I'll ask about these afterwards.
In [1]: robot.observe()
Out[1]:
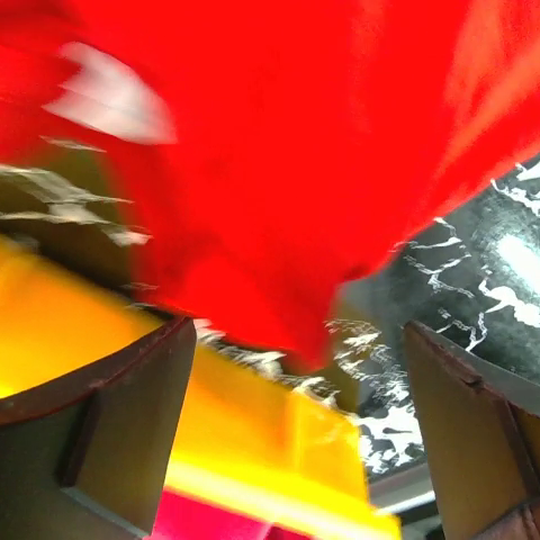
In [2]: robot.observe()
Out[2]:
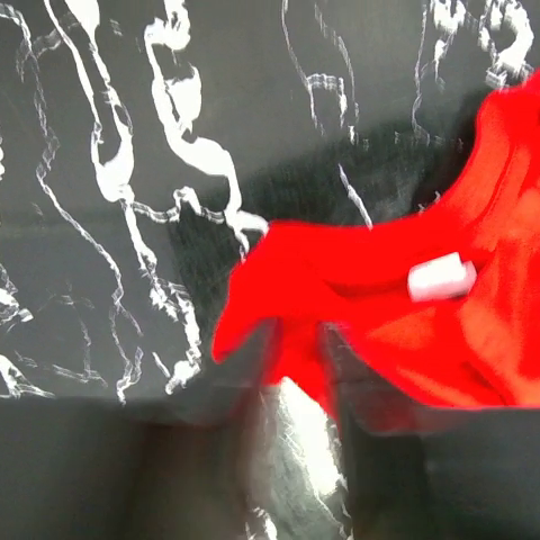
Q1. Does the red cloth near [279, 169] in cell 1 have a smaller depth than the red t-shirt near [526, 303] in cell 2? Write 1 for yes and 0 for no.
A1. 1

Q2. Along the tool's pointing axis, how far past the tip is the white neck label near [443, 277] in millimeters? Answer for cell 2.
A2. 26 mm

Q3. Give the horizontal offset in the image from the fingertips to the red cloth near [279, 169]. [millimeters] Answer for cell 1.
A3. 5 mm left

